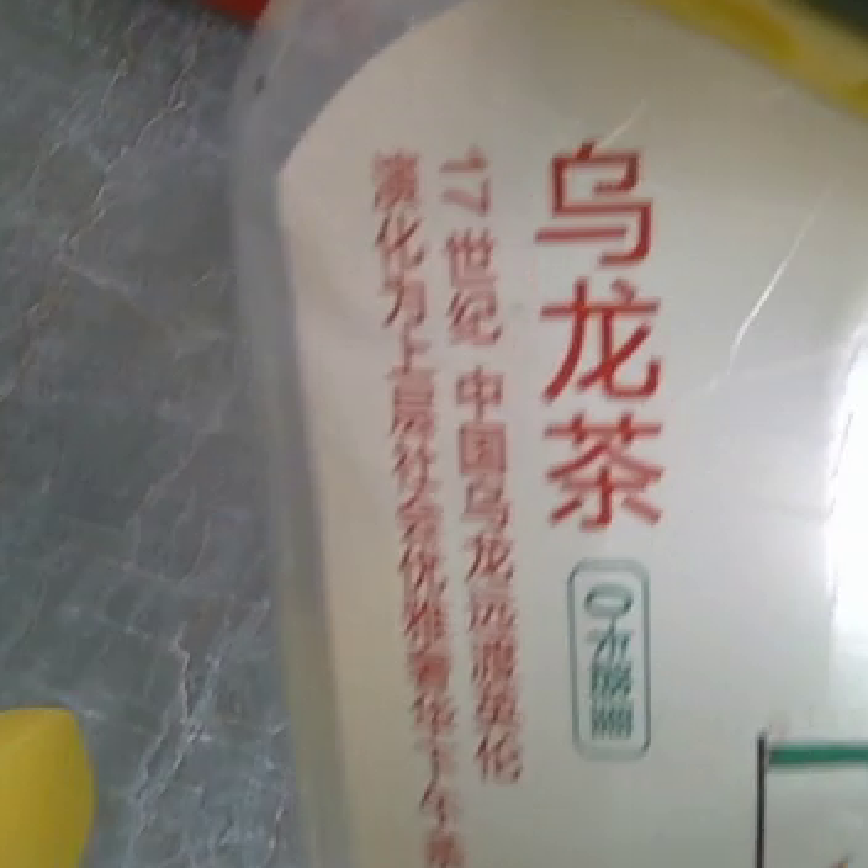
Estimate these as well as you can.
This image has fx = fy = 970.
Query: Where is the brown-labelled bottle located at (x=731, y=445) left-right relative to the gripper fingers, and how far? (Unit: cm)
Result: To line the gripper up with the brown-labelled bottle located at (x=731, y=445), it needs to move 1.2 cm to the right.
